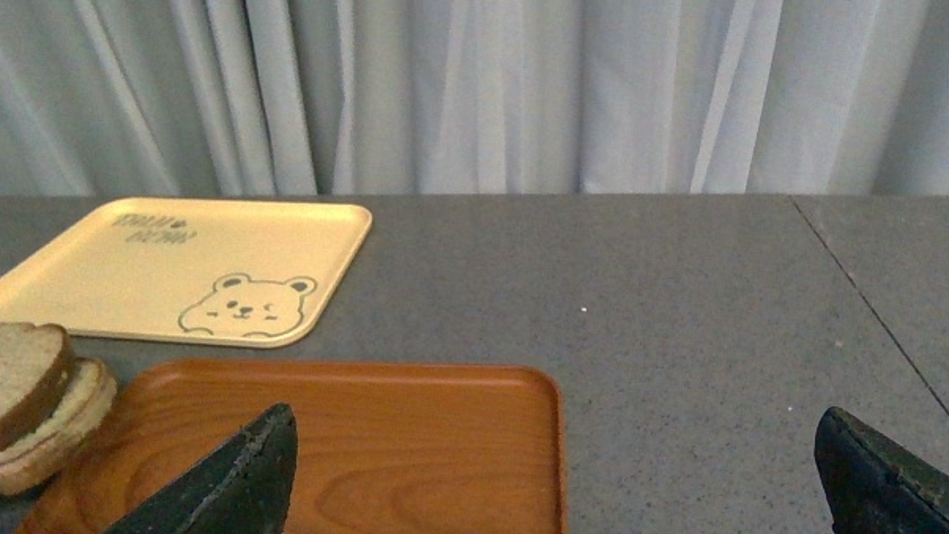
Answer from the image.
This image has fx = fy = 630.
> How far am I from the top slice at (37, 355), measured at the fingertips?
15.5 inches
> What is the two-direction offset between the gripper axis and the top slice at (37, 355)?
left: 11.3 inches; down: 6.0 inches
